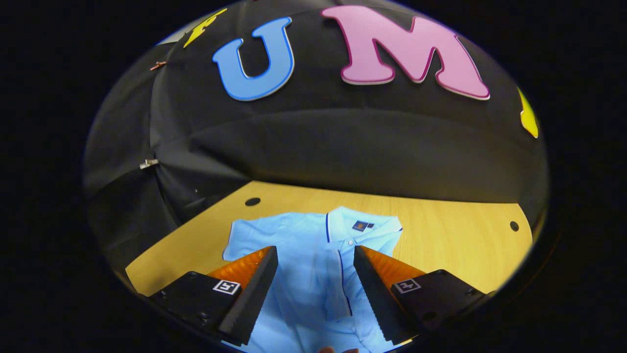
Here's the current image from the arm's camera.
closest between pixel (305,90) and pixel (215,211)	Pixel (305,90)
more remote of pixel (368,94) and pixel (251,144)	Pixel (251,144)
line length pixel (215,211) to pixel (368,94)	50.8 cm
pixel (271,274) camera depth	11.2 cm
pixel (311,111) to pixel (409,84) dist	23.1 cm
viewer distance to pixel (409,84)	20.8 cm
